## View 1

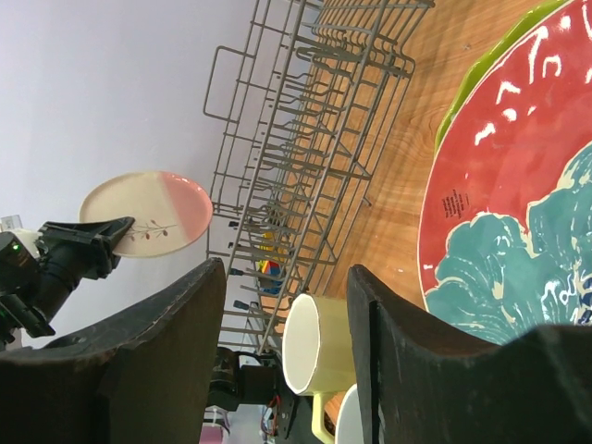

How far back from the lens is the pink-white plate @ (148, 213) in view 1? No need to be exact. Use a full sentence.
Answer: Along the camera's viewing axis, the pink-white plate @ (148, 213) in view 1 is 66 cm out.
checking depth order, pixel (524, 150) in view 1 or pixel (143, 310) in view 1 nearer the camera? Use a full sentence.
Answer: Depth-wise, of pixel (524, 150) in view 1 and pixel (143, 310) in view 1, the nearer is pixel (143, 310) in view 1.
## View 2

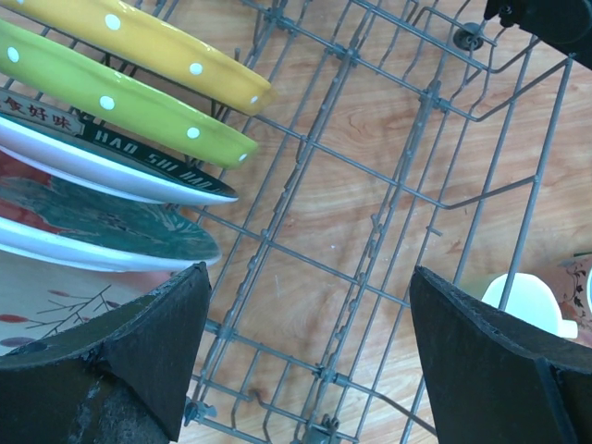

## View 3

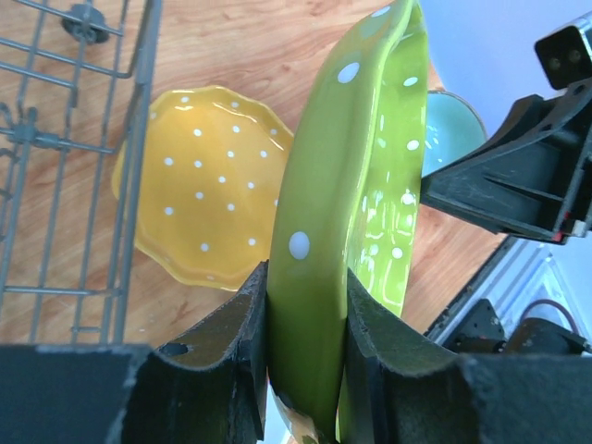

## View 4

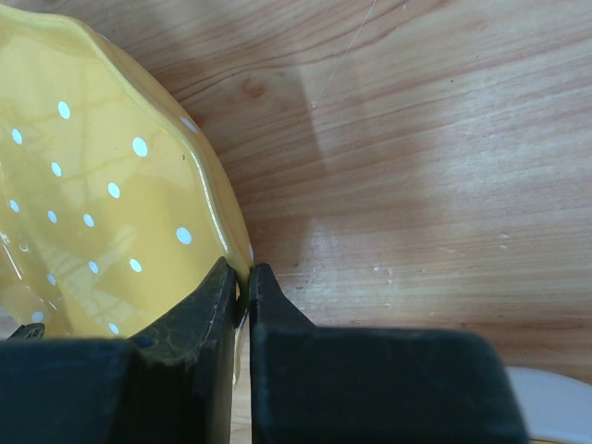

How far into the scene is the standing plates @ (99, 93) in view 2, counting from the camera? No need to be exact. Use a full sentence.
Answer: In camera coordinates, the standing plates @ (99, 93) in view 2 has a depth of 20 cm.
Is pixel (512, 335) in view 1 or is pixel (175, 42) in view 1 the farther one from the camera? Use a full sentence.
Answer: Comparing how far pixel (512, 335) in view 1 and pixel (175, 42) in view 1 are from the camera, the farther is pixel (175, 42) in view 1.
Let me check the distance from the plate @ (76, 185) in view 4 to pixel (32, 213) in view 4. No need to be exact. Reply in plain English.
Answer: Straight-line distance, the plate @ (76, 185) in view 4 to pixel (32, 213) in view 4: 5 cm.
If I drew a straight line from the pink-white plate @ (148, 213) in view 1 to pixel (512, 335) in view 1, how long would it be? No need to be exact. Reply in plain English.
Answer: Straight-line distance, the pink-white plate @ (148, 213) in view 1 to pixel (512, 335) in view 1: 58 cm.
